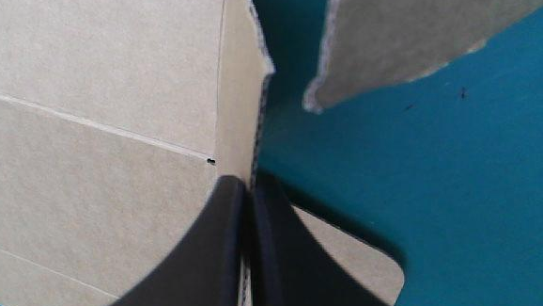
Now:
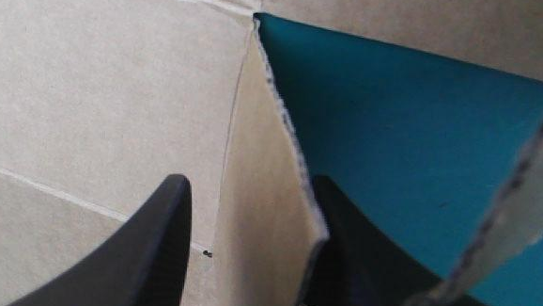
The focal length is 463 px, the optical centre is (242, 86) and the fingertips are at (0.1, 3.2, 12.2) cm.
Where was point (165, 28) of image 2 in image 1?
out of view
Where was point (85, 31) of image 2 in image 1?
out of view
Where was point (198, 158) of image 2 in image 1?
[196, 77]
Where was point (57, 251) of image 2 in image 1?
[80, 182]
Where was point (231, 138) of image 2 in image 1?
[221, 56]
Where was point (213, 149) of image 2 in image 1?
[208, 67]
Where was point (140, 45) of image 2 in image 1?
out of view
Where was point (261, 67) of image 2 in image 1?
out of view
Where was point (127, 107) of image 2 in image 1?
[131, 37]
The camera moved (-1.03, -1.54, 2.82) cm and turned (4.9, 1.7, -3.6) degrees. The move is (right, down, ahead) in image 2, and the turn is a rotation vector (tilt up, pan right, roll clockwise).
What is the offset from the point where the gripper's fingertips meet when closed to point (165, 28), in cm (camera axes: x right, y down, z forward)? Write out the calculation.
Same point in image 1: out of view, so can't triangulate
Depth ≈ 15.6 cm
Right of the camera = (x - centre x) · depth / focal length = (165 - 242) · 15.6 / 463 = -2.6 cm
Down from the camera = (y - centre y) · depth / focal length = (28 - 86) · 15.6 / 463 = -2.0 cm
From the fingertips = (right, down, depth) - fingertips = (-2.6, -2.0, 15.6) - (0.1, 3.2, 12.2) = (-2.7, -5.2, 3.4) cm
Is that point where the fingertips would close? no
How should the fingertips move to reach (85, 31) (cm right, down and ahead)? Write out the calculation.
Same point in image 1: out of view, so can't triangulate
Depth ≈ 16.8 cm
Right of the camera = (x - centre x) · depth / focal length = (85 - 242) · 16.8 / 463 = -5.7 cm
Down from the camera = (y - centre y) · depth / focal length = (31 - 86) · 16.8 / 463 = -2.0 cm
From the fingertips = (right, down, depth) - fingertips = (-5.7, -2.0, 16.8) - (0.1, 3.2, 12.2) = (-5.8, -5.2, 4.6) cm
Is that point where the fingertips would close? no
